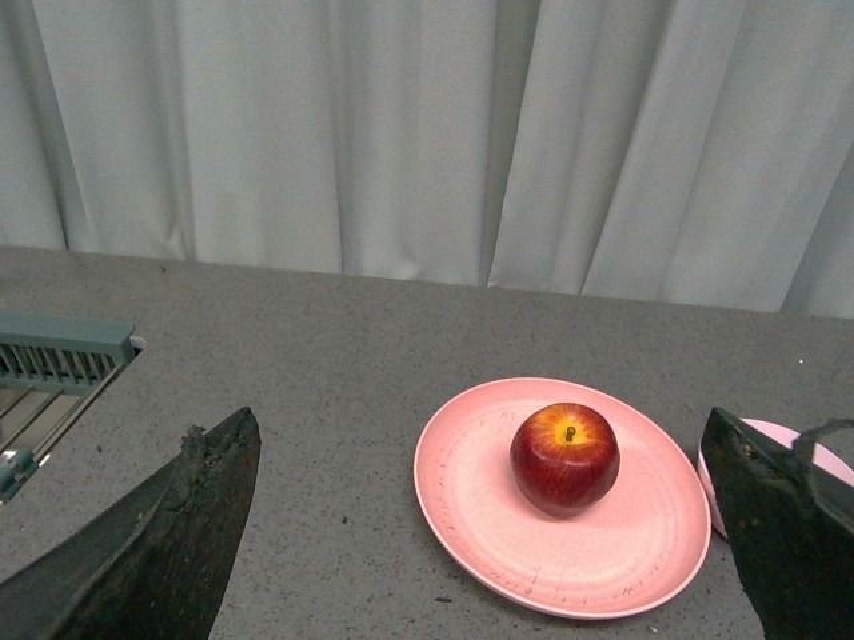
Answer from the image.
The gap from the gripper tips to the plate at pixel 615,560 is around 34.6 cm.
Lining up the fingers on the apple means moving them 8.9 cm to the right and 19.9 cm down.
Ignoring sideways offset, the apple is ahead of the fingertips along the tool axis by 20.4 cm.
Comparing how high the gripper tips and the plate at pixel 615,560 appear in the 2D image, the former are higher.
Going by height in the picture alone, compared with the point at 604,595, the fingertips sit higher.
